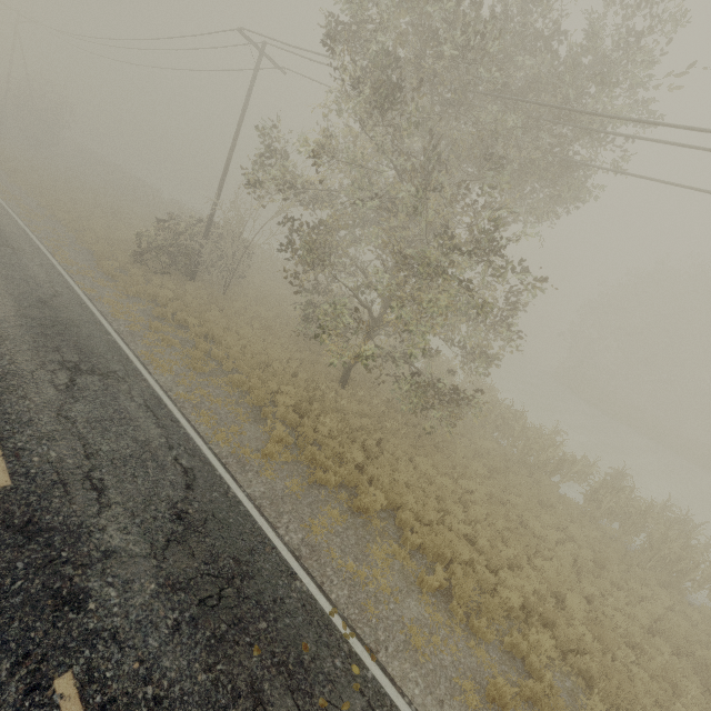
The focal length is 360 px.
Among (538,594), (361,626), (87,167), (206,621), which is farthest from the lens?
(87,167)

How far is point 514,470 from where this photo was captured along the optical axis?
1480 centimetres

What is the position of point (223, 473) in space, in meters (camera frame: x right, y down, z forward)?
(-3.17, 2.84, 8.55)

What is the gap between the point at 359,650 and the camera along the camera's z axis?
20.4 feet

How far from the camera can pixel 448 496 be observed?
37.3ft

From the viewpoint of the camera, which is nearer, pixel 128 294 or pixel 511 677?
pixel 511 677

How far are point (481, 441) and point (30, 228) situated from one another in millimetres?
24398

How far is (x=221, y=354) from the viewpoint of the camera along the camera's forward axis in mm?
13594

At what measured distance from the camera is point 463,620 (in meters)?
7.57

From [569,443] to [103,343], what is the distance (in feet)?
83.4

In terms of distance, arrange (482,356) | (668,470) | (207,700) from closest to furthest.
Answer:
(207,700) → (482,356) → (668,470)

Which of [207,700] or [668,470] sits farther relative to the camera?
[668,470]

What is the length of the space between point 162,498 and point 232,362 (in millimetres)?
7381

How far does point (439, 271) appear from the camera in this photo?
902 cm

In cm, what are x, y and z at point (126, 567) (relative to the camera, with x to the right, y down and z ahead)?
(-376, 347, 583)

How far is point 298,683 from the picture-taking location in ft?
17.6

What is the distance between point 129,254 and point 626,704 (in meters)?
24.6

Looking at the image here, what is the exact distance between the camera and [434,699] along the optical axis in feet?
20.1

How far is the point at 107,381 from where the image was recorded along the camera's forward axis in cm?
976

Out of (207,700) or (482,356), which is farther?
(482,356)

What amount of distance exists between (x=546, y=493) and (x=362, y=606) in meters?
9.92
